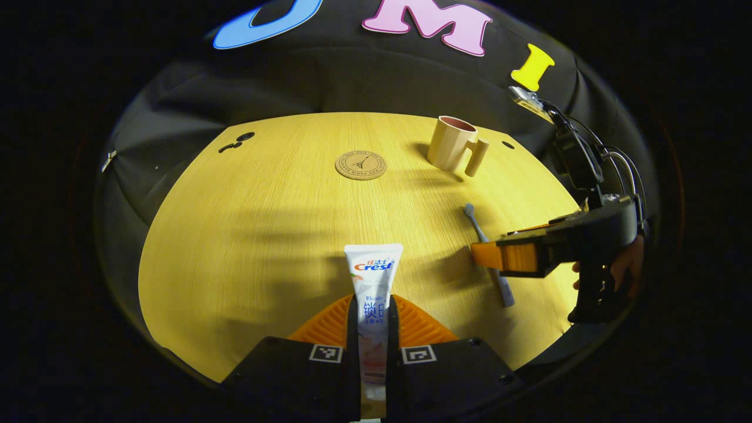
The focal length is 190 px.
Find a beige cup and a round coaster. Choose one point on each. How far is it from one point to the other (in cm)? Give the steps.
Beige cup: at (455, 134), depth: about 26.8 cm
Round coaster: at (361, 165), depth: about 30.9 cm
Difference across the image: about 16.8 cm
Depth difference = 30.9 - 26.8 = 4.1 cm
Distance = sqrt(difference across the image^2 + depth difference^2) = sqrt(16.8^2 + 4.1^2) = 17.3 cm
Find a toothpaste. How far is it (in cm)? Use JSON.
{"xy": [372, 259], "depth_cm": 13.0}
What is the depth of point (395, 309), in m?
0.120
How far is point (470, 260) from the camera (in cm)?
21.5
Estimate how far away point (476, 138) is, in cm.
49.2
